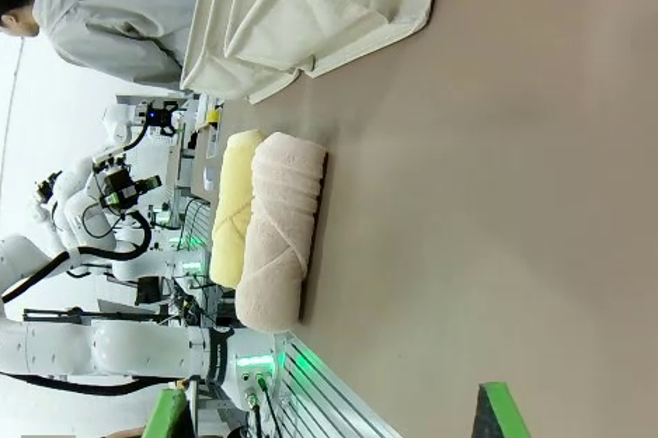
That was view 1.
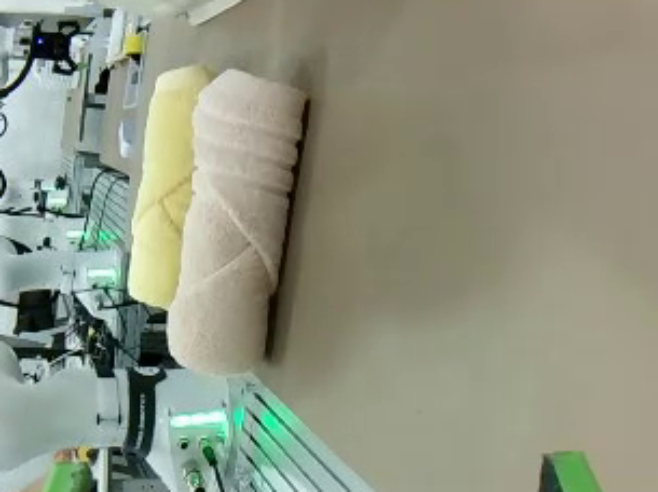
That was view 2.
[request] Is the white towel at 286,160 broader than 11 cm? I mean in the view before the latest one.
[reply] no
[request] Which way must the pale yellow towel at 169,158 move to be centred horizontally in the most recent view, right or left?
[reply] right
